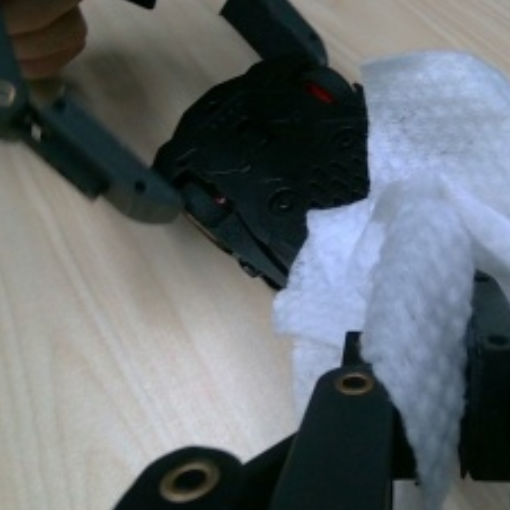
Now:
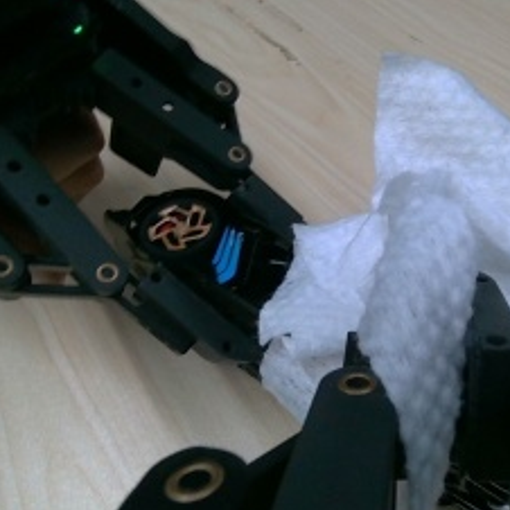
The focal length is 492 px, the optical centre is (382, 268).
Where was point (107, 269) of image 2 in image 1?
moved
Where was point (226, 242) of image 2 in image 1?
moved
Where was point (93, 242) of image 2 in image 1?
moved
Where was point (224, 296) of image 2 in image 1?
moved
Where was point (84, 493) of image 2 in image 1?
[85, 383]
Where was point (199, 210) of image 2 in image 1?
moved
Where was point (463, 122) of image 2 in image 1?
moved
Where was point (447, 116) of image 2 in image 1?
moved
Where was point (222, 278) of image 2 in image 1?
moved
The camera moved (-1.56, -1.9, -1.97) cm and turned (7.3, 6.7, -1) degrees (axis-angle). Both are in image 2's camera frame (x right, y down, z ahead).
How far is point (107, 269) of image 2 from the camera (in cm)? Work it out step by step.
Match in image 1: it moved, so can't triangulate
Depth ≈ 12.9 cm
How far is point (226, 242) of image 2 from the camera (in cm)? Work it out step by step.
Match in image 1: it moved, so can't triangulate
Depth ≈ 13.7 cm
